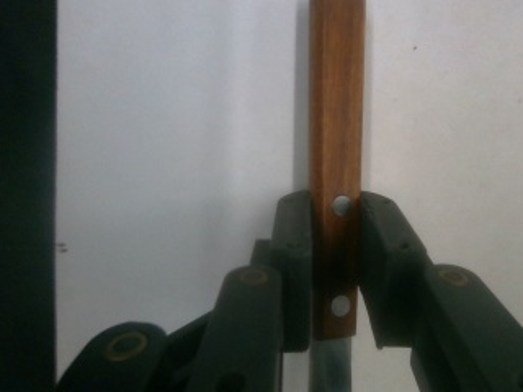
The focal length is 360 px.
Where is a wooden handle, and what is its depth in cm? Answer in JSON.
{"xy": [337, 294], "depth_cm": 9.0}
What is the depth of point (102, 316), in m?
0.107
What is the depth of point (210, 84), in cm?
10.6
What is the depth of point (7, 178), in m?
0.101
